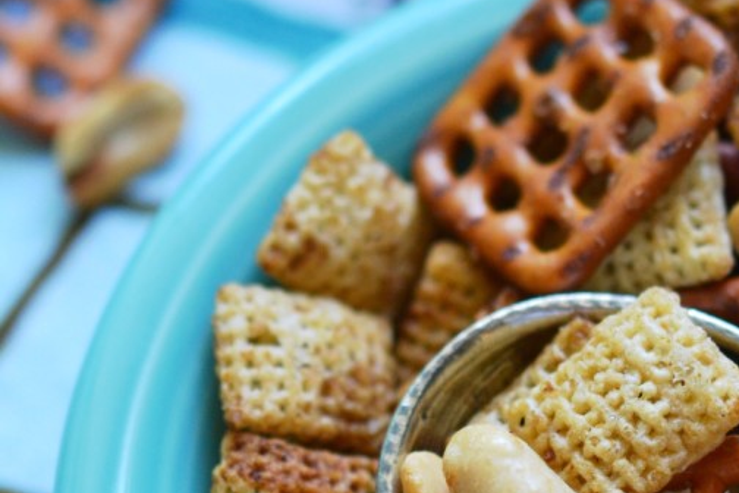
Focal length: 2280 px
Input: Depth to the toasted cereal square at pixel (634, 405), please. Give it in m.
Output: I'd say 0.192 meters.
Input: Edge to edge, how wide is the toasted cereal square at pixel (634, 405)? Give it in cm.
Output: That'd be about 1.7 centimeters.
